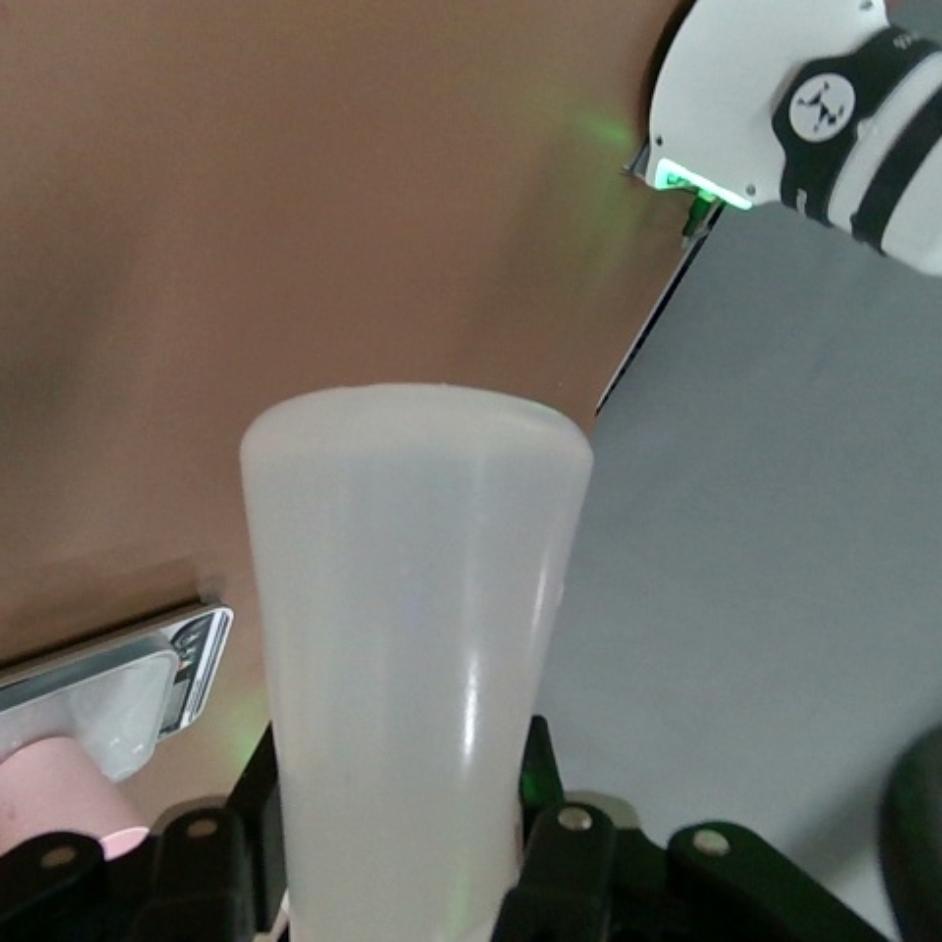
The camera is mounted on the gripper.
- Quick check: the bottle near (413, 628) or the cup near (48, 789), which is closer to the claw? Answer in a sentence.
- Measured against the bottle near (413, 628) and the cup near (48, 789), the gripper tips sit closer to the bottle.
